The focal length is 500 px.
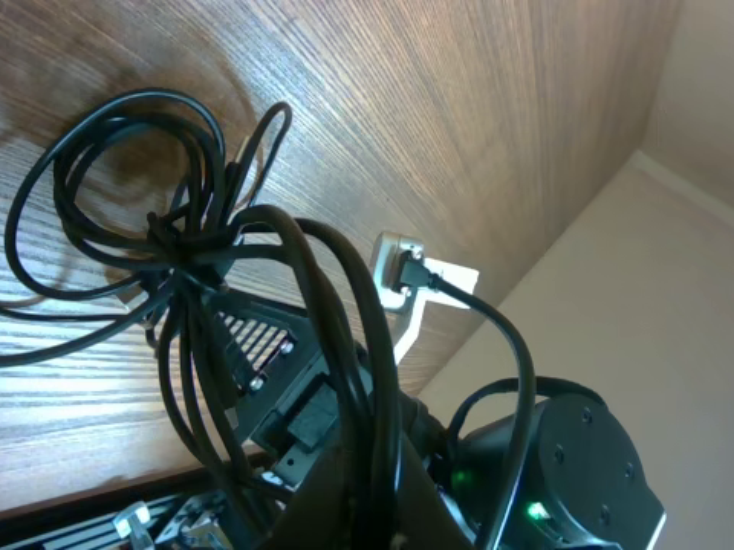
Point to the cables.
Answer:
[190,262]

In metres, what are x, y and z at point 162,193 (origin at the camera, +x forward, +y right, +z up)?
(0.246, -0.101, 0.040)

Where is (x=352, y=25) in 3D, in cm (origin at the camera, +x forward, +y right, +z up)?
(25.9, -0.8, 13.1)

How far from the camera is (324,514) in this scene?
2.42 inches

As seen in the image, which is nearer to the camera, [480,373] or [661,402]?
[661,402]

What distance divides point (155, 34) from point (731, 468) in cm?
101.0

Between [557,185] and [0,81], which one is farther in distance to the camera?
[557,185]

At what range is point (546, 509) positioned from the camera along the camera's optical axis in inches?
7.14

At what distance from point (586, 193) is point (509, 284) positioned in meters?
0.213

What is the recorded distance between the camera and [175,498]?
453mm

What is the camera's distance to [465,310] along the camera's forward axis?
2.751 ft

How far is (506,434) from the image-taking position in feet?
0.672

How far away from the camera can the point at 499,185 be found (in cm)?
55.7

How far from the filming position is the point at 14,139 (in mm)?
184

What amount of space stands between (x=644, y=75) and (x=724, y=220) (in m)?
0.400

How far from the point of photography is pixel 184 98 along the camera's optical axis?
0.213 m

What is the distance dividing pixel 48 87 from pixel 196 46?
0.195ft

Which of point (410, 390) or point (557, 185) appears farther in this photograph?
point (410, 390)
